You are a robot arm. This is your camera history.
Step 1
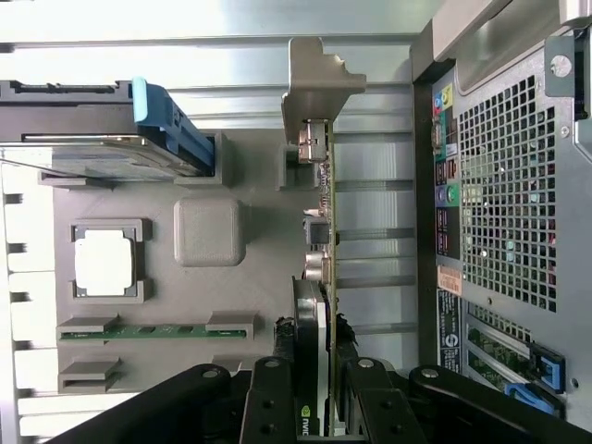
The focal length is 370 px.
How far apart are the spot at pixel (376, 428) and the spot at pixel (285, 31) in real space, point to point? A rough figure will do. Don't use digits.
Thirty centimetres.
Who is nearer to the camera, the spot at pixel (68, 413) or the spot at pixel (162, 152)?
The spot at pixel (162, 152).
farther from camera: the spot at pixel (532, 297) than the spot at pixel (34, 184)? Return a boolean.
False
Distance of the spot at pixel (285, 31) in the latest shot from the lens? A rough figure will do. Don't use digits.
Twenty-nine centimetres.
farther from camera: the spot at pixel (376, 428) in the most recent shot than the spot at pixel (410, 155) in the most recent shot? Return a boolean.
False
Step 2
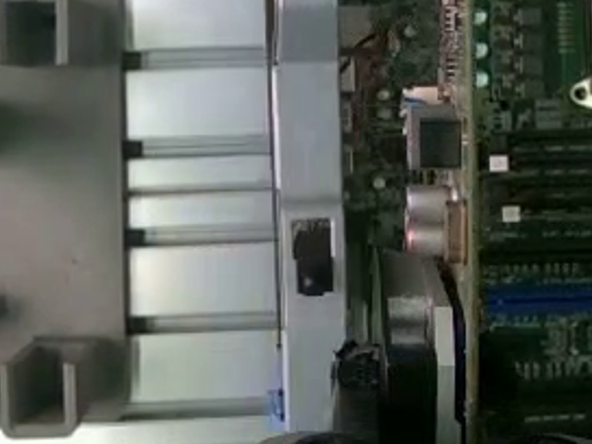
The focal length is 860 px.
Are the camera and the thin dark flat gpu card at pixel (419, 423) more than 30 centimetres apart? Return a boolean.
False
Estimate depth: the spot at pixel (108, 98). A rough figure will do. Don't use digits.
Thirty-eight centimetres.
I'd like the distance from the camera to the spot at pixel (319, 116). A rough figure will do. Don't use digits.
Twenty-two centimetres.
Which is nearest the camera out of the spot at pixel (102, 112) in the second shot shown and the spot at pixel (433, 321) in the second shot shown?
The spot at pixel (433, 321) in the second shot shown.
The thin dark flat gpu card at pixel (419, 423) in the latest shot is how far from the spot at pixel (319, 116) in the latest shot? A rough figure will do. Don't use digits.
Ten centimetres.
